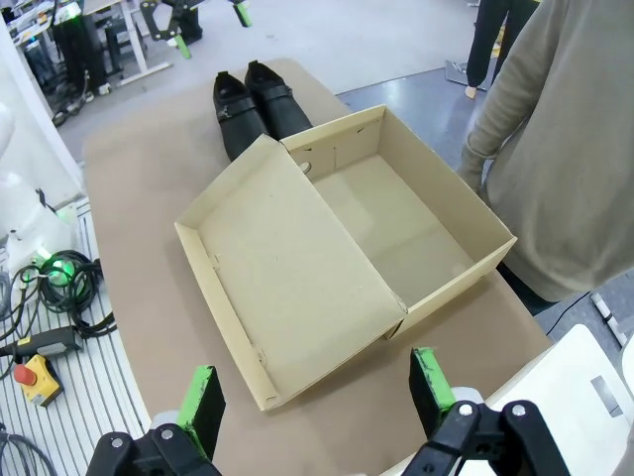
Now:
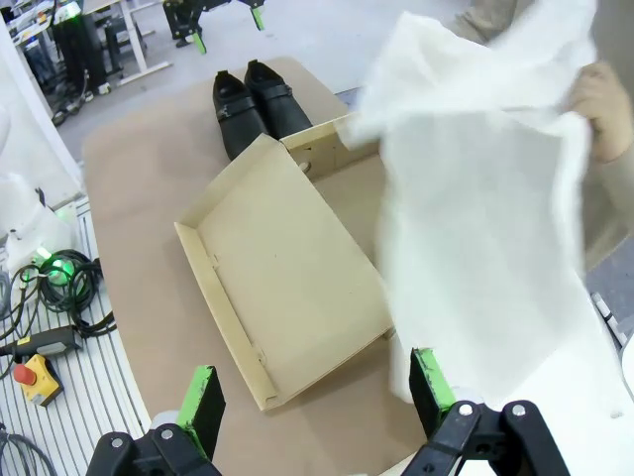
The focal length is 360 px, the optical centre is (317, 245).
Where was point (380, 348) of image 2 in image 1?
[380, 348]
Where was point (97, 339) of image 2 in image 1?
[97, 340]
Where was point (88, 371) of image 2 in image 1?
[88, 371]
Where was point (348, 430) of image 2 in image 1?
[348, 431]
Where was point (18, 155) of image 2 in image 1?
[18, 155]
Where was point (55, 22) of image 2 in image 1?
[56, 22]
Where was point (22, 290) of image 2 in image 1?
[22, 290]
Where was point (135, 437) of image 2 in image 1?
[135, 437]
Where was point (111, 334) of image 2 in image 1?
[111, 335]
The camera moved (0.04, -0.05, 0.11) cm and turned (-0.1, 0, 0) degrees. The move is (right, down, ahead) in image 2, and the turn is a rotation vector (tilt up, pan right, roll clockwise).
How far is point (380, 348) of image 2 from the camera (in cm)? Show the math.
In image 1: (380, 348)
Lens distortion: small
Without the rotation = (380, 348) rotated by (0.1, 0, 0) degrees = (380, 347)
Parallax in y = 347 - 348 = -1 px, too small to triangulate
Depth by eye ≈ 49.8 cm
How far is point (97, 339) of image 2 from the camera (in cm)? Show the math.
In image 1: (97, 340)
Lens distortion: too large to triangulate
Depth by eye ≈ 62.6 cm
